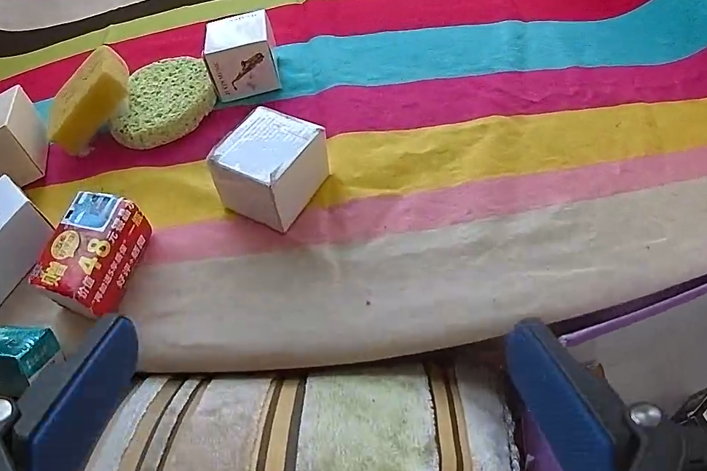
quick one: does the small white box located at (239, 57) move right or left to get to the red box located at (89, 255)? left
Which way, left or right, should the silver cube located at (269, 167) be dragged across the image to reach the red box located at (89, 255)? left
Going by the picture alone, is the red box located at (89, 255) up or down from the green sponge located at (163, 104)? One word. down
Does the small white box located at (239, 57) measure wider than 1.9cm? yes
